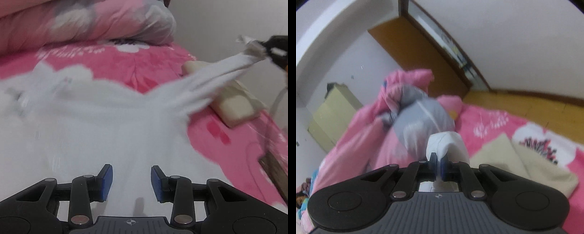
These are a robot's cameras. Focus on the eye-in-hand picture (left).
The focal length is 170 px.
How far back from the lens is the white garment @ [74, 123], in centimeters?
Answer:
26.4 cm.
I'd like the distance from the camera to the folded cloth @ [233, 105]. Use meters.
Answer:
0.427 m.
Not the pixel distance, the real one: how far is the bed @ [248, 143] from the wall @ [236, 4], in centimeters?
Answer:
131.6 cm.
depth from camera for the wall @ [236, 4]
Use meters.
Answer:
1.078 m.
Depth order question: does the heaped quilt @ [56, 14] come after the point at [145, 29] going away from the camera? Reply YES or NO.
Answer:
NO.
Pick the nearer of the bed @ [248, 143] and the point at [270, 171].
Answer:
The point at [270, 171].
